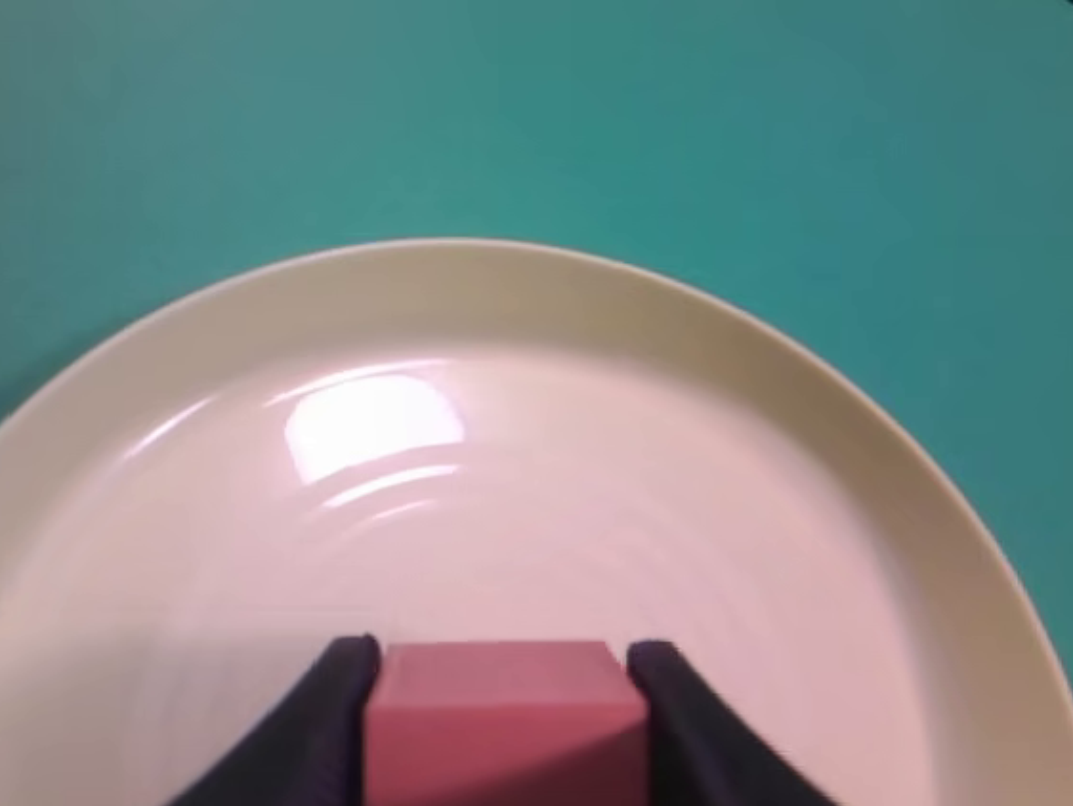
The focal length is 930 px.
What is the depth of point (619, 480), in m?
0.19
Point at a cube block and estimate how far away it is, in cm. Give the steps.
Position in the image: (504, 766)
Endpoints: (363, 779), (646, 779)
Size in pixels = 646 − 363 = 283 px
Real size ≈ 2.8 cm
Distance from the camera = focal length × real size ÷ size in pixels = 930 × 2.8 ÷ 283 = 9.2 cm
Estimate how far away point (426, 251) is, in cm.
18.9
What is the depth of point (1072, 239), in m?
0.25
